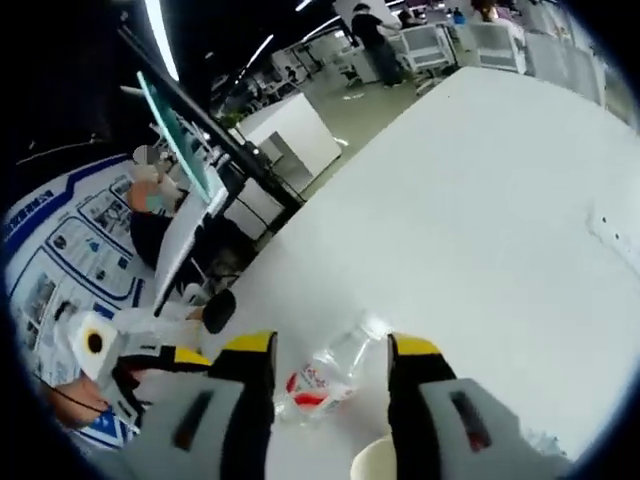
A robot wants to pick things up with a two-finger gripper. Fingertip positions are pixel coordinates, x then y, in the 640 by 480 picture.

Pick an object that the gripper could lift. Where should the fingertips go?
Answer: [[305, 356], [374, 393]]

